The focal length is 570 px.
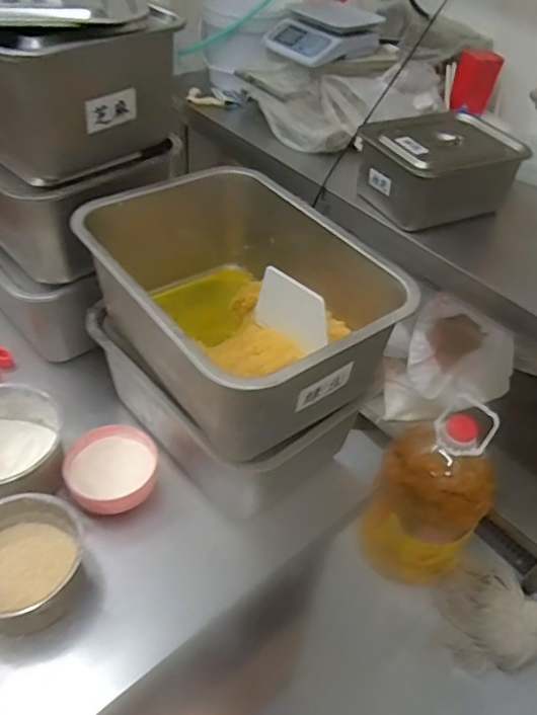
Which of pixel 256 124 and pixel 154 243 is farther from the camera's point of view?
pixel 256 124

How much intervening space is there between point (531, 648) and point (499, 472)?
1.341 feet

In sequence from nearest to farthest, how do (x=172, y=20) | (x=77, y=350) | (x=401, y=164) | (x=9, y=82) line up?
(x=9, y=82) < (x=172, y=20) < (x=77, y=350) < (x=401, y=164)

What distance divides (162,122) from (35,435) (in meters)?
0.446

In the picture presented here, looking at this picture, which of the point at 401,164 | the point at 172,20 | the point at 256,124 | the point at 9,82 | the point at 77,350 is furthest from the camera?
the point at 256,124

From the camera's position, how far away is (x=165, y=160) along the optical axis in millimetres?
756

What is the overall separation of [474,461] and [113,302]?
87.9 centimetres

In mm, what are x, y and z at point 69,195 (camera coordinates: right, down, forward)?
(-239, -194, 683)

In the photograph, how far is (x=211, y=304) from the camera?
75.3 cm

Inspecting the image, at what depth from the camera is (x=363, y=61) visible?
58.17 inches

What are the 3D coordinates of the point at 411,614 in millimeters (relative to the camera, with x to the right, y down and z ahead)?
(365, 654, 1449)

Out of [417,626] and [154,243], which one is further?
[417,626]

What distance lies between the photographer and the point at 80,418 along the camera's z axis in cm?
79.2

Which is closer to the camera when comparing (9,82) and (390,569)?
(9,82)

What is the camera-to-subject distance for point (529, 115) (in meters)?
1.553

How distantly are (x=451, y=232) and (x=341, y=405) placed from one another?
0.860 meters

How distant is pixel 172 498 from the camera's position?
71.9cm

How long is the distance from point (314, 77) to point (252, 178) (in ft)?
2.888

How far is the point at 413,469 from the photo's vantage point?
1.243 meters

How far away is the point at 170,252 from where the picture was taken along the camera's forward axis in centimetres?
77.5

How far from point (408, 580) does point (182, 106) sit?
1.506 meters

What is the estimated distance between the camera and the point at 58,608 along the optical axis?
0.615m

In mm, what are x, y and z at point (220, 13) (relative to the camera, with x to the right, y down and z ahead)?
(-149, -1066, 1764)
